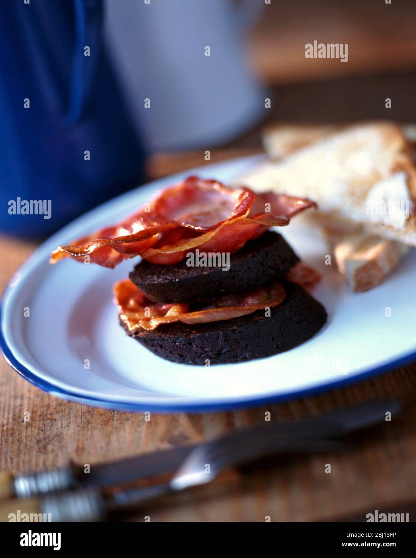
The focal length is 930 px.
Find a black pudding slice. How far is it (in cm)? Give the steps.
Location: (239, 333)
Edge pixels: (145, 347), (325, 315)
Apparent size = √((325 - 145)² + (347 - 315)²) = 183 px
Actual size ≈ 6.8 cm
Depth = focal length · actual size / apparent size = 930 · 6.8 / 183 = 34.6 cm
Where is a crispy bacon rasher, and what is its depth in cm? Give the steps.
Location: (186, 223)
Edge pixels: (52, 254), (314, 203)
Apparent size = √((314 - 52)² + (254 - 203)²) = 267 px
Actual size ≈ 10.5 cm
Depth = focal length · actual size / apparent size = 930 · 10.5 / 267 = 36.6 cm
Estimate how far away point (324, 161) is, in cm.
45.2
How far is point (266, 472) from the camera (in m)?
0.291
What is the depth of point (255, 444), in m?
0.290
